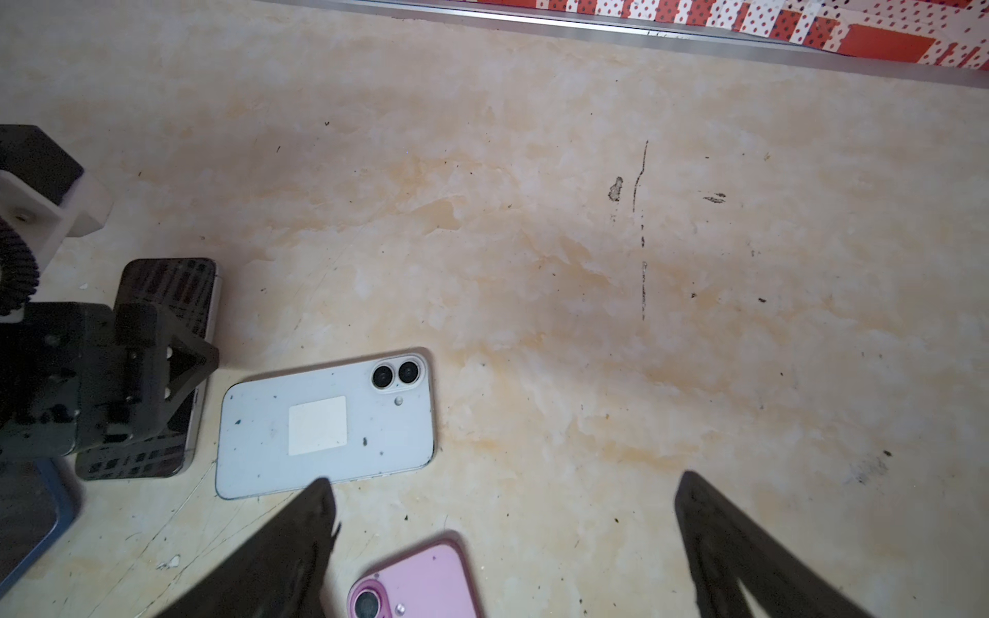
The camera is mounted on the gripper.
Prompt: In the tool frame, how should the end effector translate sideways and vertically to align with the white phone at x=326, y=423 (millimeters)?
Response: It's 115 mm left and 85 mm down in the gripper's frame.

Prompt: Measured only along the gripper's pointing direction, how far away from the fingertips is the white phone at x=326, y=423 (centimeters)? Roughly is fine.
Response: Around 11 cm forward.

